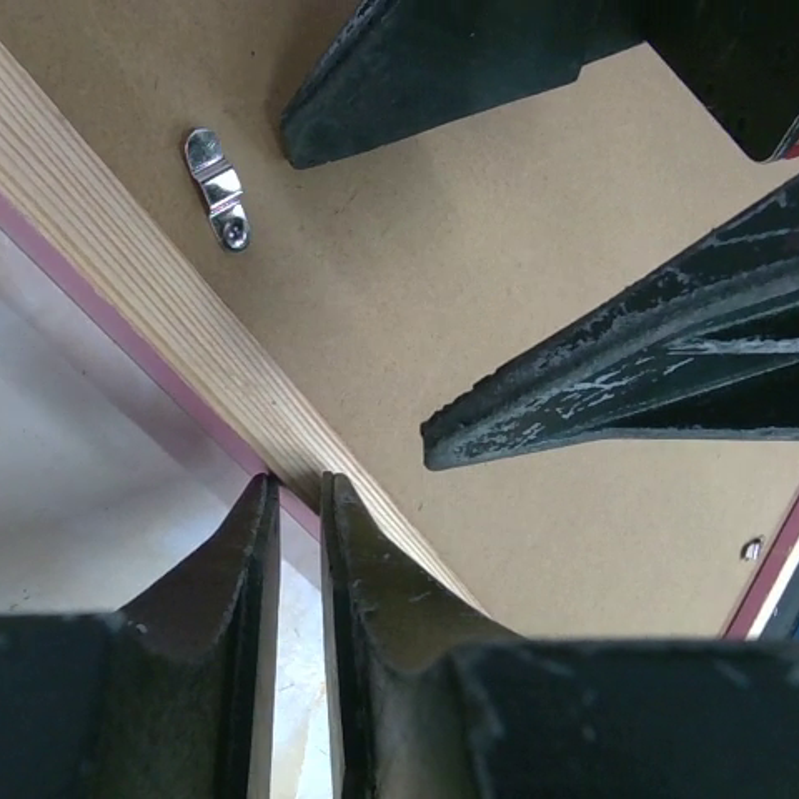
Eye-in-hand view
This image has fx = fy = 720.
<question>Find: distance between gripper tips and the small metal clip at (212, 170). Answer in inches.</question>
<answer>About 2.6 in from the small metal clip at (212, 170).</answer>
